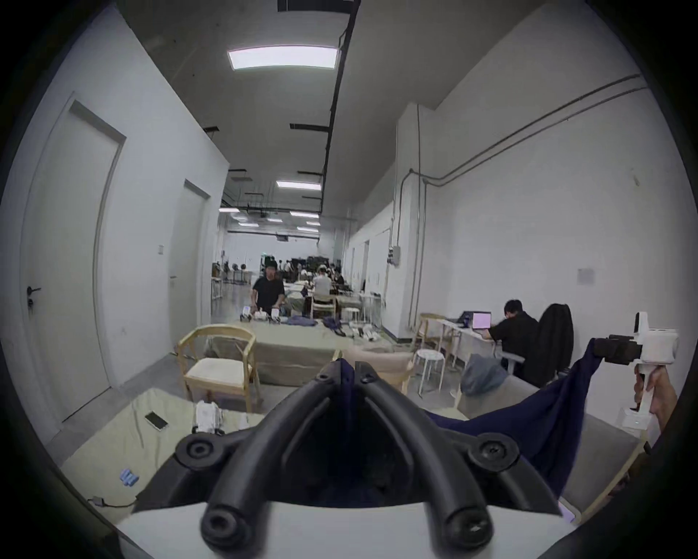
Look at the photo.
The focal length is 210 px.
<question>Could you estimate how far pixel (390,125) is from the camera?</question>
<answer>Roughly 178.4 inches</answer>
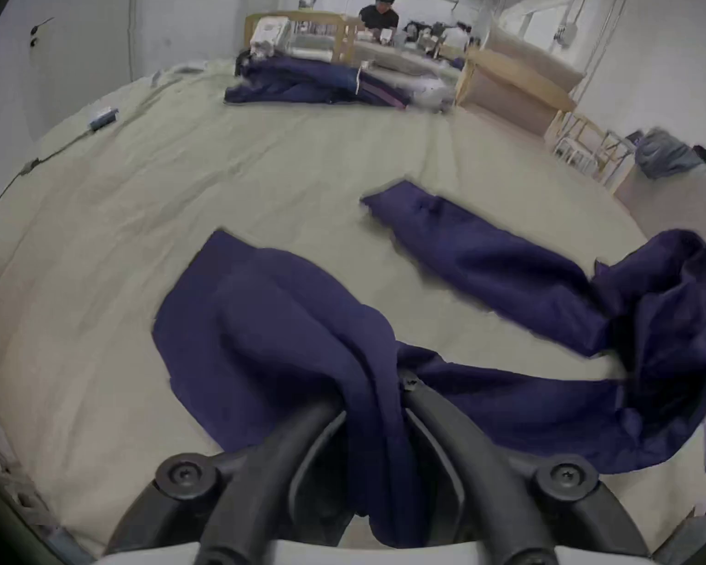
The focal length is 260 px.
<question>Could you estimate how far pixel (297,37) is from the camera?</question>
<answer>Roughly 52.0 inches</answer>
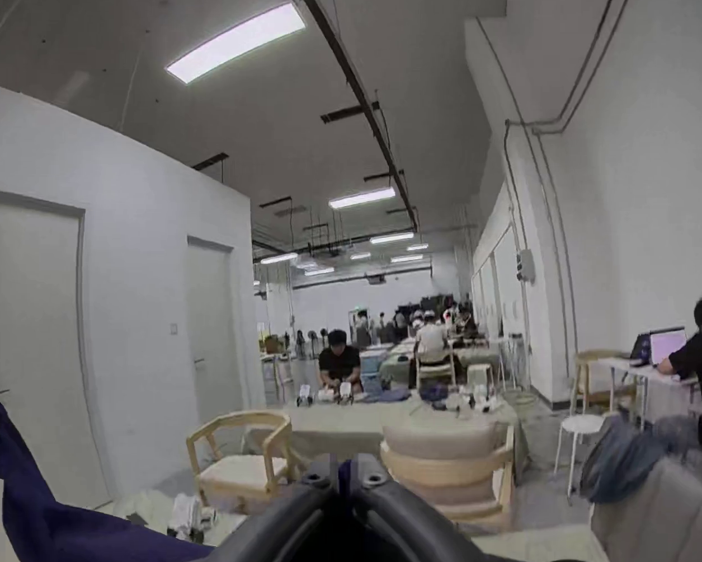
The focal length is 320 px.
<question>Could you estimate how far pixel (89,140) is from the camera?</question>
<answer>Roughly 74.1 inches</answer>
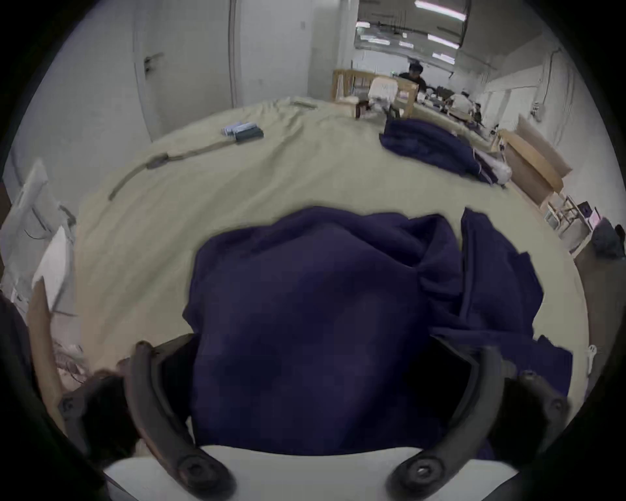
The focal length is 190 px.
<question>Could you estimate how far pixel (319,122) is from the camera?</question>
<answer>Roughly 18.4 inches</answer>
